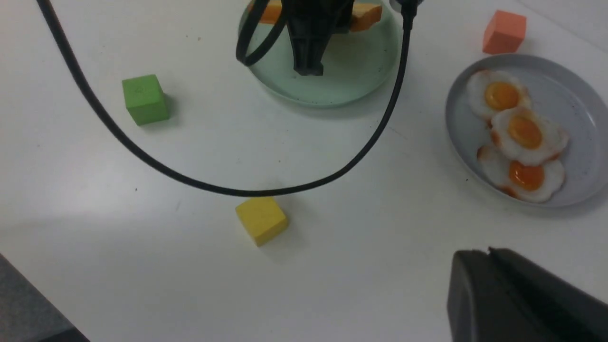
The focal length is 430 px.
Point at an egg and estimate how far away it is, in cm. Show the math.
Location: (522, 132)
Edges: (491, 120), (559, 154)
Size in pixels = √((559 − 491)² + (154 − 120)²) = 76 px
Real size ≈ 8.0 cm
Depth = focal length × real size / size in pixels = 430 × 8.0 / 76 = 45.3 cm
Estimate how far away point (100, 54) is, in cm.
49.2
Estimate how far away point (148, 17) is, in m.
0.516
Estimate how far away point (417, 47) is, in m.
0.522
